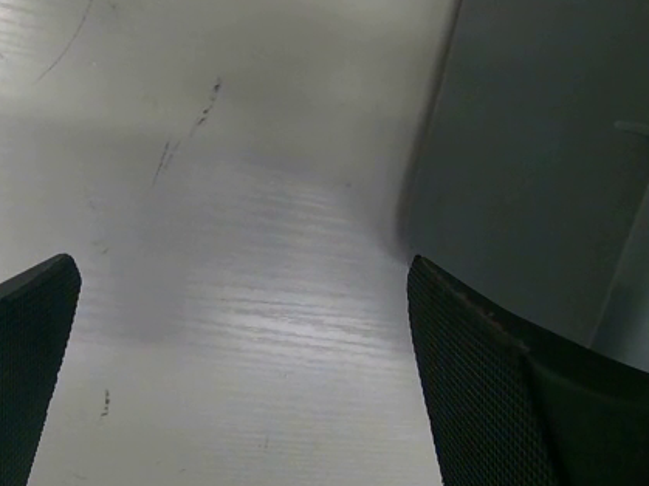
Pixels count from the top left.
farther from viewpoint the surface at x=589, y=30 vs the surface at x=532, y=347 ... The surface at x=589, y=30.
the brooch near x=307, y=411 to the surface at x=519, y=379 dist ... Not in view.
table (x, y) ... x=2, y=54
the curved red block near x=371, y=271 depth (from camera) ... Curved red block not found.
